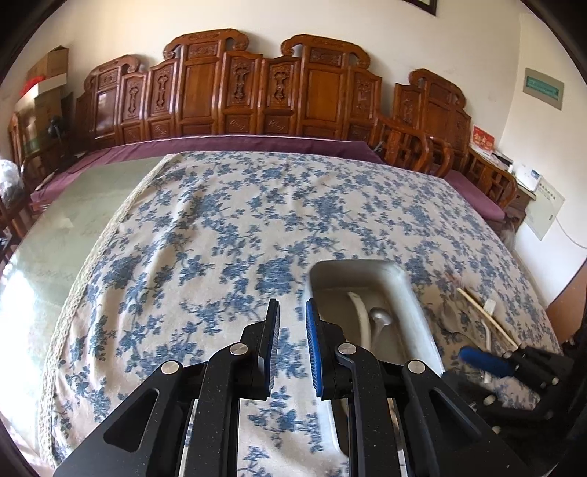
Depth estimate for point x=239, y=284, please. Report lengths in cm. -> 28.1 cm
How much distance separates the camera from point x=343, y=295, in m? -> 0.281 m
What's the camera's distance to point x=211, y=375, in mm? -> 64 mm
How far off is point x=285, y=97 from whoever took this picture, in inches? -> 40.9 in
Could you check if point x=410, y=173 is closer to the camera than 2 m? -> yes
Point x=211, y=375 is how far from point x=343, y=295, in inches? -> 9.3 in
